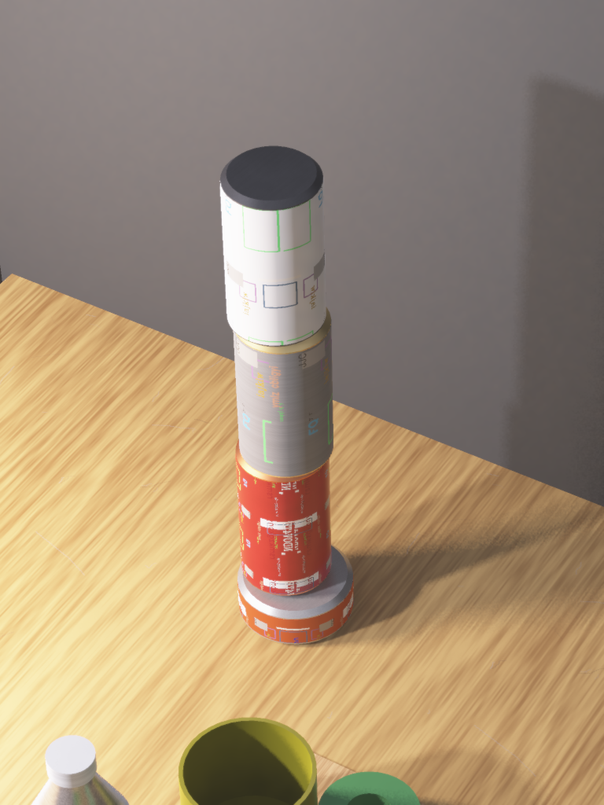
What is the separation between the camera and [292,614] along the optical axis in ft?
6.15

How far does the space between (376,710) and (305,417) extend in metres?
0.23

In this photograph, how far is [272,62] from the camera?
1.91m

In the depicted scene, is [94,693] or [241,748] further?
[94,693]

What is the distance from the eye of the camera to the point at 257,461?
1.79m

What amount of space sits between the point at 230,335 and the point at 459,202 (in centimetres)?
30.1

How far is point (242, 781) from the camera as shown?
177.3cm

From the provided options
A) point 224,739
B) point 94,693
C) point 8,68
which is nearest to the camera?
point 224,739

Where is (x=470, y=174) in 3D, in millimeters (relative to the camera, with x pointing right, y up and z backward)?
(121, 164, -1864)

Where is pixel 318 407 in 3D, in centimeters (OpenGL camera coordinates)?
(1.1, -0.3, -176.4)

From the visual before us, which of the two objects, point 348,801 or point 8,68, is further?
point 8,68

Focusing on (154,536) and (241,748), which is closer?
(241,748)

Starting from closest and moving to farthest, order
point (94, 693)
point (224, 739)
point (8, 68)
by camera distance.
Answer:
point (224, 739)
point (94, 693)
point (8, 68)

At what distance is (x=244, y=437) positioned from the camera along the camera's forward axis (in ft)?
5.88

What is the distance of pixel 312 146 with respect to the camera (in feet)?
6.35

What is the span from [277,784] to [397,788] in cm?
8.2

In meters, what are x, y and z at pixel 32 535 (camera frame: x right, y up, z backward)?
(-0.206, -0.102, -1.987)

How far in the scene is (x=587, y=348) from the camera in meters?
1.91

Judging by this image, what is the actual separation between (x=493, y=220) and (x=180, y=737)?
43.4 cm

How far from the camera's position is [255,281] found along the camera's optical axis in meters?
1.68

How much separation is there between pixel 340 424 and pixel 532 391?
0.18 meters

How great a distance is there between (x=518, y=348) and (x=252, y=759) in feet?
1.28

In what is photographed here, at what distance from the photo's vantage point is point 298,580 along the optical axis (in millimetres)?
1872
